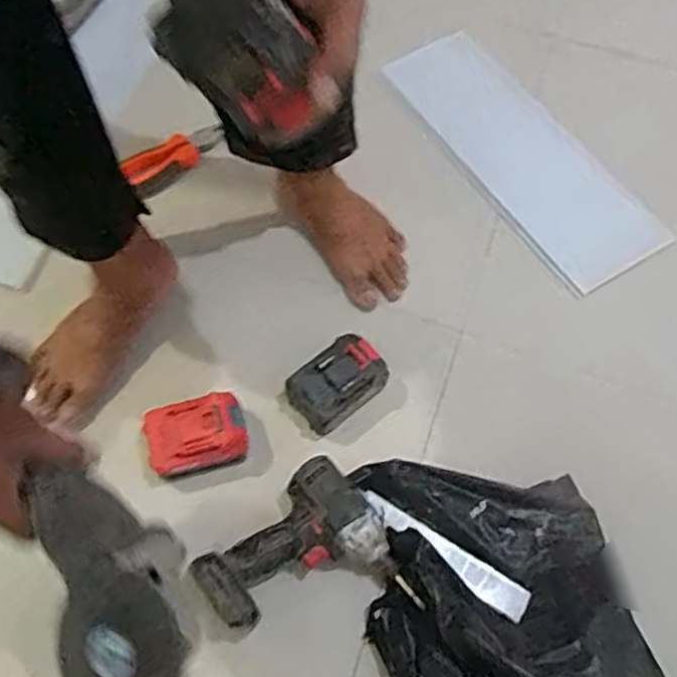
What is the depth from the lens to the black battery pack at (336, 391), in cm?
86.1
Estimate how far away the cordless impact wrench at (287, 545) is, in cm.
76.5
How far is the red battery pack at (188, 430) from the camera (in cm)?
82.7
